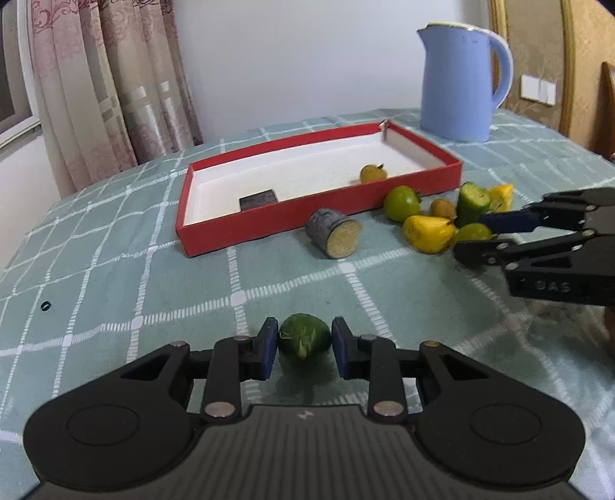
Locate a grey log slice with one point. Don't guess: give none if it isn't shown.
column 258, row 200
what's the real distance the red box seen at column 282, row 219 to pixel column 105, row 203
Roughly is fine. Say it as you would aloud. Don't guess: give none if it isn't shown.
Thirty-seven centimetres
